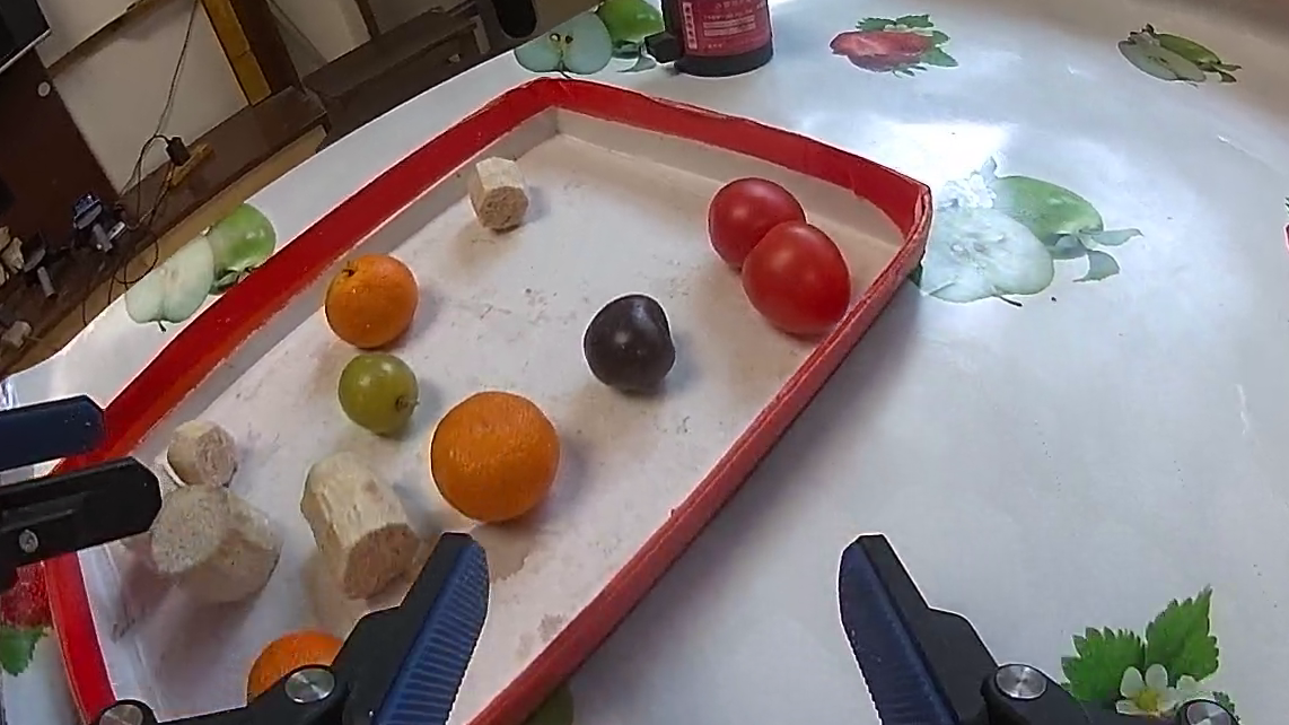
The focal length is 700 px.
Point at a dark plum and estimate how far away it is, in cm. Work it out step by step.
Location: (629, 342)
Edge pixels: (629, 294), (629, 394)
Apparent span = 394 − 294 = 100 px
Real span ≈ 2.9 cm
Distance from the camera = focal length × real span ÷ apparent span = 700 × 2.9 ÷ 100 = 20.3 cm
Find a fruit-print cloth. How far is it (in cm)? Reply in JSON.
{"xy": [1149, 447], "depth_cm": 16.4}
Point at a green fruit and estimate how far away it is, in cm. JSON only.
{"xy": [376, 391], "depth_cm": 20.3}
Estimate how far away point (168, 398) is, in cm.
22.9
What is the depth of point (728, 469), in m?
0.156
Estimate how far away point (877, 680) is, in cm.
9.4
